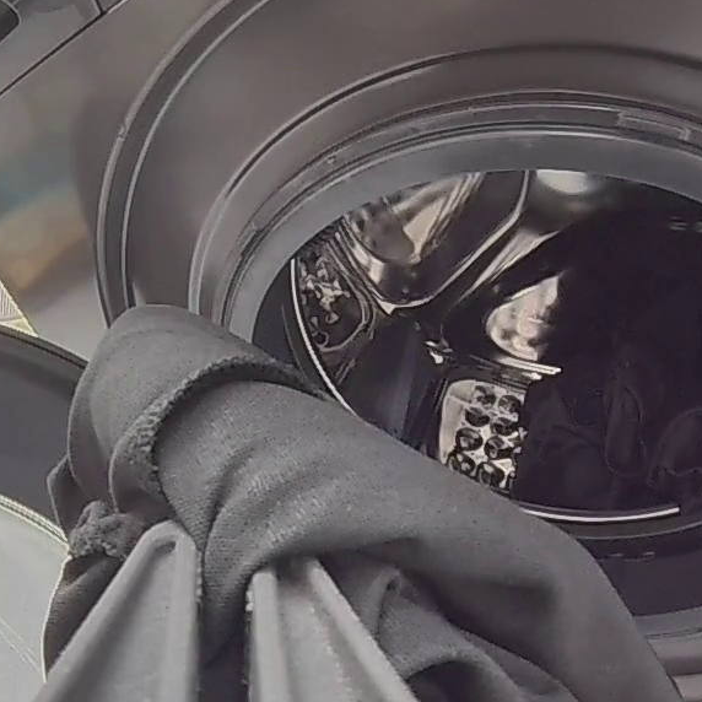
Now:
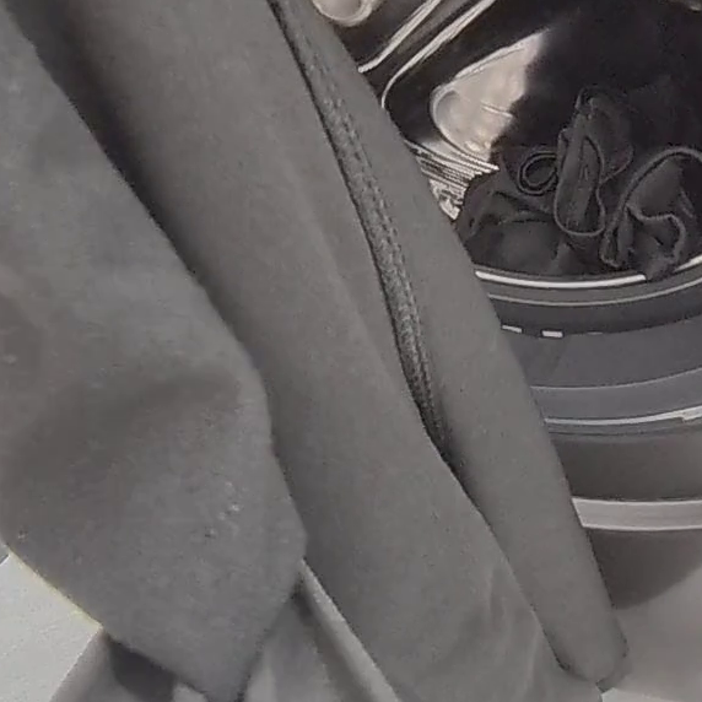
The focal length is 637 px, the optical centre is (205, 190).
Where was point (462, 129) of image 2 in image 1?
[509, 333]
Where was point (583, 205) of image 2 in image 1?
[629, 449]
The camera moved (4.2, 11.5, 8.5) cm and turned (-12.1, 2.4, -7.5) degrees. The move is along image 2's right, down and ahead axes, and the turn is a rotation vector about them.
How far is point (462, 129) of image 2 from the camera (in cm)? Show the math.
Same point in image 1: (509, 333)
Lens distortion: too large to triangulate
Estimated depth ≈ 52.8 cm
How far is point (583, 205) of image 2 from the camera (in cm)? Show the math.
Same point in image 1: (629, 449)
Lens distortion: too large to triangulate
Estimated depth ≈ 30.8 cm
